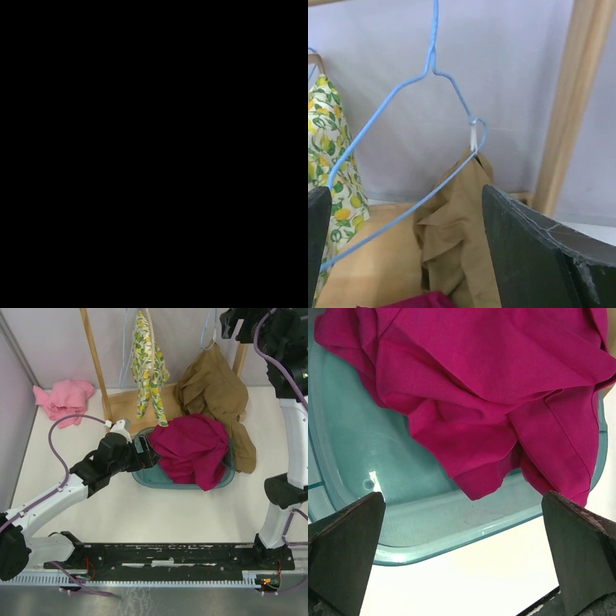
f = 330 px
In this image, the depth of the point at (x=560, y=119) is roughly 39.1 cm.
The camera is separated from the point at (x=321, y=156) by 39.5 cm.
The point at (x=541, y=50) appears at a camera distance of 45.9 cm.
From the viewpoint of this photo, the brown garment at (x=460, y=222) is 51.9 cm away.
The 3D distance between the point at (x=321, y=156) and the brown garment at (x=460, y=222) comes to 23.8 cm.
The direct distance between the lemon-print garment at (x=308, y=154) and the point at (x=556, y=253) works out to 36.3 cm.
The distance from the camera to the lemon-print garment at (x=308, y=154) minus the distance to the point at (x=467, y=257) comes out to -17.1 cm.
